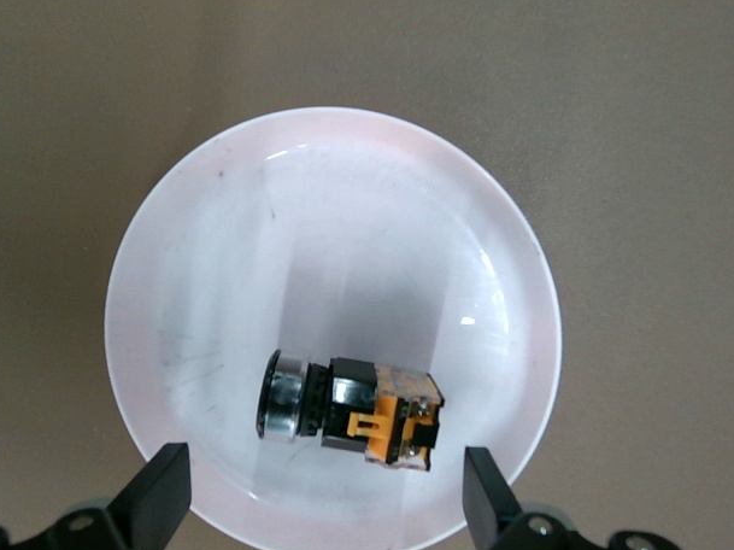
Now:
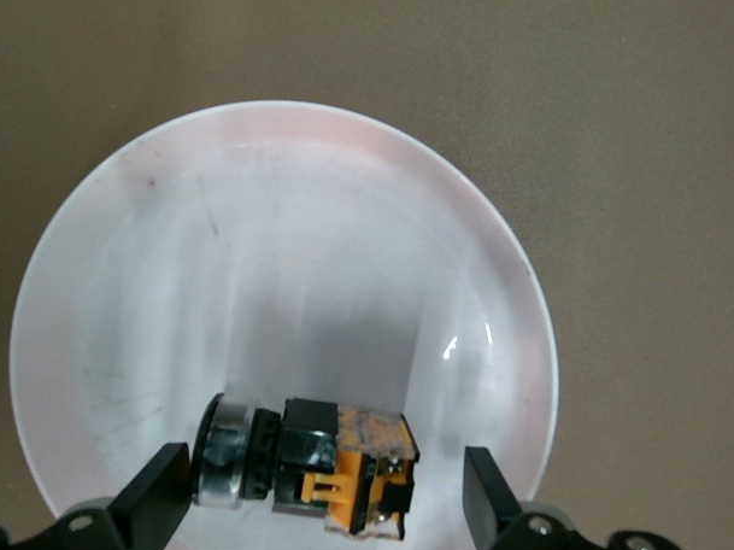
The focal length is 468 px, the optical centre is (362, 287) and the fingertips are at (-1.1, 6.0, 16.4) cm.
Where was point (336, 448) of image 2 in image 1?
[376, 394]
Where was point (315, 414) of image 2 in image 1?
[356, 369]
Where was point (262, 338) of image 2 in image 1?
[311, 305]
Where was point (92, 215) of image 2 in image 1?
[172, 201]
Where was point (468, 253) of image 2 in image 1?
[487, 238]
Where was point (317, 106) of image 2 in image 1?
[363, 112]
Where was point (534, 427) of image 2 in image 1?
[540, 385]
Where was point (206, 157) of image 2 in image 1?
[268, 153]
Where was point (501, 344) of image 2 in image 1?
[514, 315]
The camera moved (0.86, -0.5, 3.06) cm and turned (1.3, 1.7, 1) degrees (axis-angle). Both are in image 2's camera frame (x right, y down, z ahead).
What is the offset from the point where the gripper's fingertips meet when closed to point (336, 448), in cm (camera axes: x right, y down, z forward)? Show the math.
Match in image 1: (376, 394)
Lens distortion: small
Without the rotation = (376, 394) rotated by (-1.3, -1.7, -1) degrees = (364, 405)
Shift in y = 405 - 448 = -43 px
Pixels from centre = 405 - 287 = 118 px
Depth = (focal length × move down - pixels from centre × move ahead) / shift = (468 × (-0.5) - 118 × 3.06) / (-43) = (-234 - 361.08) / (-43) = -595.08 / (-43) = 13.8 cm
Right of the camera = (x - centre x) × depth / focal length = (336 - 362) × 13.8 / 468 = -0.8 cm
Down from the camera = (y - centre y) × depth / focal length = (448 - 287) × 13.8 / 468 = 4.7 cm
From the fingertips = (right, down, depth) - fingertips = (-0.8, 4.7, 13.8) - (-1.1, 6.0, 16.4) = (0.3, -1.3, -2.6) cm
Is that point where the fingertips would close? maybe
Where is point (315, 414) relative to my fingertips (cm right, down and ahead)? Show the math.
Match in image 1: (356, 369)
Lens distortion: small
Without the rotation = (356, 369) rotated by (-1.3, -1.7, -1) degrees = (344, 380)
Shift in y = 380 - 414 = -34 px
Pixels from centre = 380 - 287 = 93 px
Depth = (focal length × move down - pixels from centre × move ahead) / shift = (468 × (-0.5) - 93 × 3.06) / (-34) = (-234 - 284.58) / (-34) = -518.58 / (-34) = 15.3 cm
Right of the camera = (x - centre x) × depth / focal length = (315 - 362) × 15.3 / 468 = -1.5 cm
Down from the camera = (y - centre y) × depth / focal length = (414 - 287) × 15.3 / 468 = 4.2 cm
From the fingertips = (right, down, depth) - fingertips = (-1.5, 4.2, 15.3) - (-1.1, 6.0, 16.4) = (-0.4, -1.8, -1.1) cm
Is that point where the fingertips would close? no
